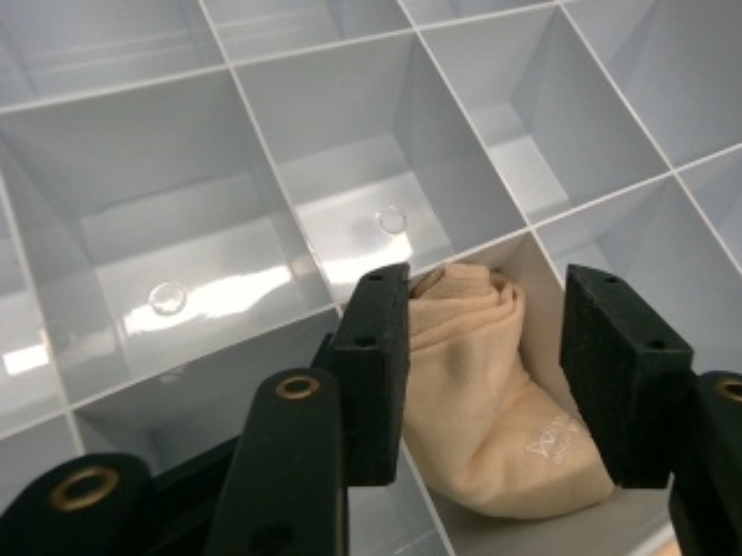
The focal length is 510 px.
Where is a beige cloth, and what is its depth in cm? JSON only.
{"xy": [504, 452], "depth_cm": 13.7}
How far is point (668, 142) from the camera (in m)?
0.232
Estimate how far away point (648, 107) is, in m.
0.235
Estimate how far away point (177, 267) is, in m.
0.175
